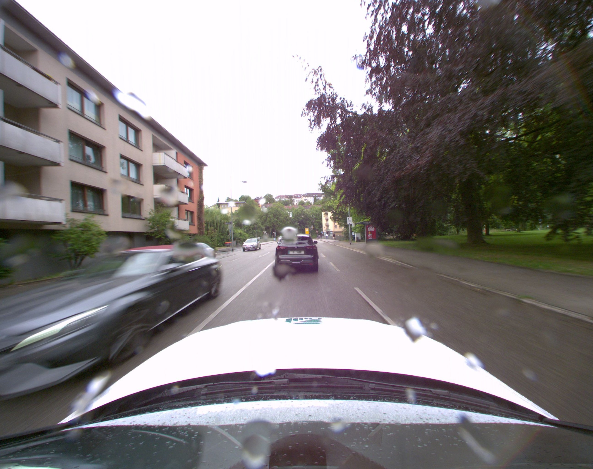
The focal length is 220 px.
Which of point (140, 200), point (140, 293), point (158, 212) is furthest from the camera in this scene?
point (158, 212)

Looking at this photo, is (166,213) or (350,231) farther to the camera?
(350,231)

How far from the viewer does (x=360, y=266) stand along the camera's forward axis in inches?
406

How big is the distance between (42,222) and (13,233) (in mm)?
1218

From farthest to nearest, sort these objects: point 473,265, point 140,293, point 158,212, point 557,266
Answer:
point 158,212 → point 473,265 → point 557,266 → point 140,293

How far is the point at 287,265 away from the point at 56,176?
1283 centimetres

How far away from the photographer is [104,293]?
3.17 m

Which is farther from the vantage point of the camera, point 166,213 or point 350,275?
point 166,213

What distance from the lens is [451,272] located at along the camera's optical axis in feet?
25.8

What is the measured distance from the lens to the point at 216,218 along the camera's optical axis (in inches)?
1594

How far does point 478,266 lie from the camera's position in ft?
27.6

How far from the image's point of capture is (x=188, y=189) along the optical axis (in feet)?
88.8

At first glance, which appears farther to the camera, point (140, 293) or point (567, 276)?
point (567, 276)

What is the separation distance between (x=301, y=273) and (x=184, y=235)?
15.9m

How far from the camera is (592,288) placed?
200 inches

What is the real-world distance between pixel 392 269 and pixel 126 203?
21125 millimetres

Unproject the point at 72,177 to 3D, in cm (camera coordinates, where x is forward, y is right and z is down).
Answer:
(1212, -1245, -298)

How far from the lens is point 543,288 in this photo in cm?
531

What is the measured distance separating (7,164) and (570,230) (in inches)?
910

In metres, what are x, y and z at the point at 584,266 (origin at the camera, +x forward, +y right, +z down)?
(6.78, 8.67, 0.99)

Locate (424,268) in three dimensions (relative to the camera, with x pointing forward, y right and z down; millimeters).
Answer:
(9015, 5026, 1424)

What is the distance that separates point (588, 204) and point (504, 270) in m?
3.07

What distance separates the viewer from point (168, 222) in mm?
18013
